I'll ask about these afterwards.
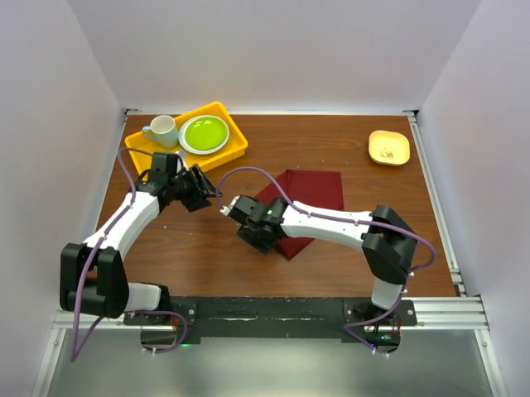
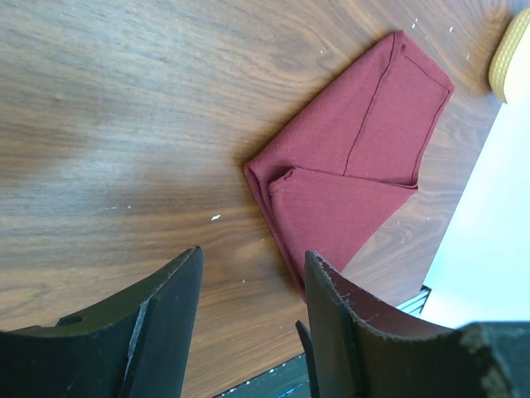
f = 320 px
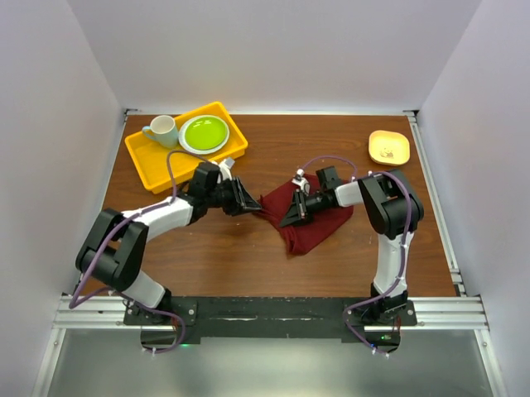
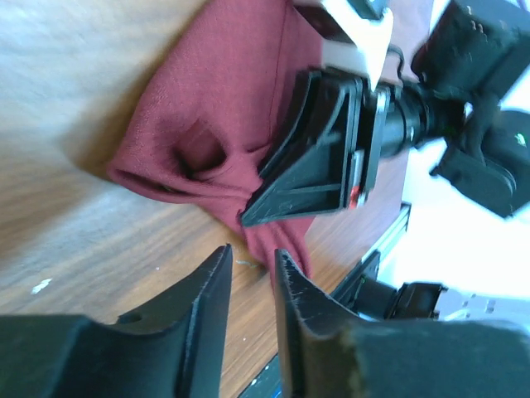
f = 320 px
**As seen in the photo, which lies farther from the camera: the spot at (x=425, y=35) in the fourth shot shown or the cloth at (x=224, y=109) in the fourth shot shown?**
spot at (x=425, y=35) in the fourth shot shown

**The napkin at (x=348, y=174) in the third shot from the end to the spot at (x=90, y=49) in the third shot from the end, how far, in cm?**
27.9

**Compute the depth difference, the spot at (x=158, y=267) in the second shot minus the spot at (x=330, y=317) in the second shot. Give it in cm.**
16.4

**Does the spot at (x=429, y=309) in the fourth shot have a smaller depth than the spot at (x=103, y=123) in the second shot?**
No

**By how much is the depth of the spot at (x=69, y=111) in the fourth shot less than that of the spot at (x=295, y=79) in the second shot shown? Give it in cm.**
12.1

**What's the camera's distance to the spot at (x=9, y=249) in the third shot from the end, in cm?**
18.0

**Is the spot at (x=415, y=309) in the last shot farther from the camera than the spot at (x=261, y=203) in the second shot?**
Yes

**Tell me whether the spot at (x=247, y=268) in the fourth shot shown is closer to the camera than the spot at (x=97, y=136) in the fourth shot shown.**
No

